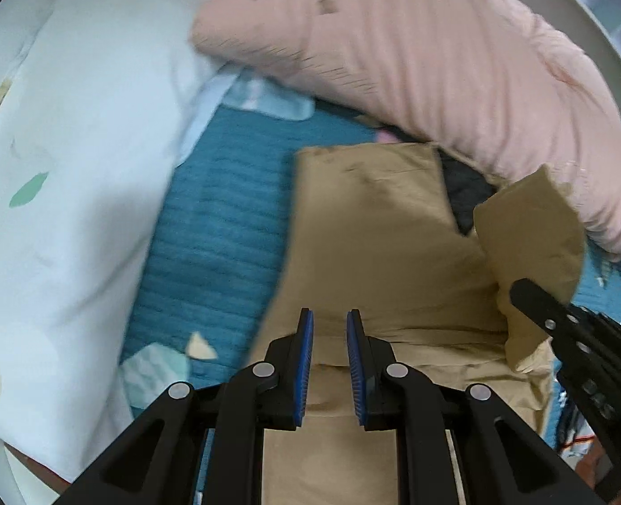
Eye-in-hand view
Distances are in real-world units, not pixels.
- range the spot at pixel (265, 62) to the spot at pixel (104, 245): 10.6 inches
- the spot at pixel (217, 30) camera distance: 8.5 inches
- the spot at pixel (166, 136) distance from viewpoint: 9.8 inches
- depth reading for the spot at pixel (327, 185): 11.2 inches
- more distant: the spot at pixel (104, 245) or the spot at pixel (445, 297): the spot at pixel (445, 297)
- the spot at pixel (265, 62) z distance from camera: 10.6 inches
